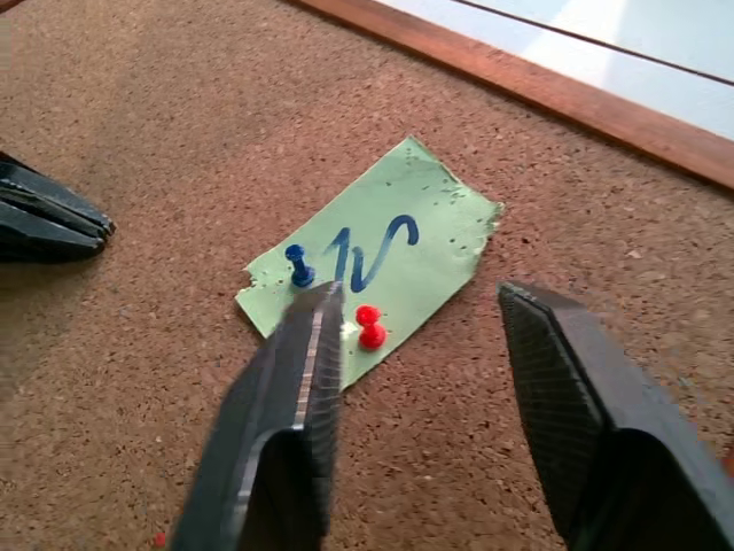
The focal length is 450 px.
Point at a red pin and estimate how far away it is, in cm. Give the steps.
Position in the image: (373, 335)
Opposite edges: (369, 306), (374, 349)
Span in pixels = √((374 − 369)² + (349 − 306)²) = 43 px
Physical span ≈ 1.2 cm
Depth = focal length × physical span / span in pixels = 450 × 1.2 / 43 = 12.6 cm
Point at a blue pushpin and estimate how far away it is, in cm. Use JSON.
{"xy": [302, 278], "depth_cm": 13.5}
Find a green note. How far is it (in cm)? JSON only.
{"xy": [404, 234], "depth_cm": 14.0}
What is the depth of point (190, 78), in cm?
19.5
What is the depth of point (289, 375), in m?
0.07
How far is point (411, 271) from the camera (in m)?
0.13
